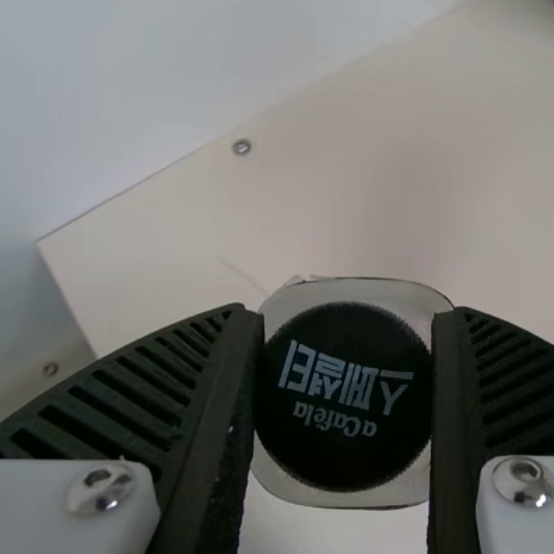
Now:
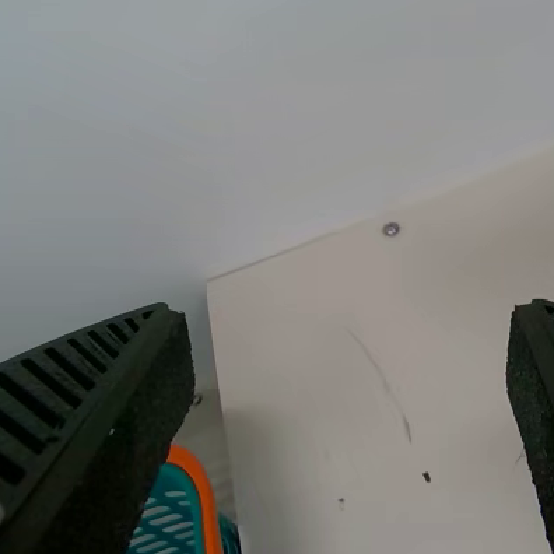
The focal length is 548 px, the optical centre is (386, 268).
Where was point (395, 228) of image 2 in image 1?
[245, 145]
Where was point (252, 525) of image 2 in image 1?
hidden
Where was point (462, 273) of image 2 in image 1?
[326, 182]
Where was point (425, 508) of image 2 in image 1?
hidden
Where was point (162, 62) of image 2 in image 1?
out of view
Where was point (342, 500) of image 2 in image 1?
hidden
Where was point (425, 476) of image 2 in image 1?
hidden
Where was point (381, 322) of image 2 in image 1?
[255, 247]
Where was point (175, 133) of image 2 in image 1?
out of view
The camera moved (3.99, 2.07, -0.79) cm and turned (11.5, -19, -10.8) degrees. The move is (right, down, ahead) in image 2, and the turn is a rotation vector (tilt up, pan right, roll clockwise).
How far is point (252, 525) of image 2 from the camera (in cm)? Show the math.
Match in image 1: hidden, so can't triangulate
Depth by eye ≈ 35.5 cm
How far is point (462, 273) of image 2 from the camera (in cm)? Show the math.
Match in image 1: (326, 182)
Lens distortion: small
With the camera's turn undone = (326, 182) rotated by (-11.5, 19, 10.8) degrees = (516, 300)
Parallax in x = 516 − 462 = 54 px
Pixels from centre = 516 − 386 = 130 px
Depth = (focal length × move right − pixels from centre × move ahead) / parallax = (548 × 3.99 − 130 × (-0.79)) / 54 = (2186.52 − (-102.7)) / 54 = 2289.22 / 54 = 42.4 cm
